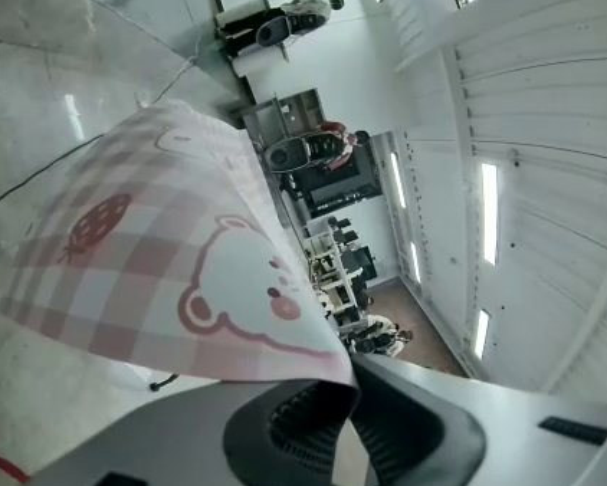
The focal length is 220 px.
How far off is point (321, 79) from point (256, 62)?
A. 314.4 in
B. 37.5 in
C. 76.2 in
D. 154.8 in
B. 37.5 in
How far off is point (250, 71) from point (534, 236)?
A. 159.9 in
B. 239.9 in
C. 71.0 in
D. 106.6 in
A. 159.9 in
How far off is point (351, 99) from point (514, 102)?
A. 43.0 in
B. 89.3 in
B. 89.3 in
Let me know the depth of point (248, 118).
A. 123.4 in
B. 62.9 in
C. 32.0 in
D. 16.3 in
A. 123.4 in
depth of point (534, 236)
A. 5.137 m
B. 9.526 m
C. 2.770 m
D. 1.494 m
D. 1.494 m
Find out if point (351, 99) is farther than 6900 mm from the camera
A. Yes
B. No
B. No
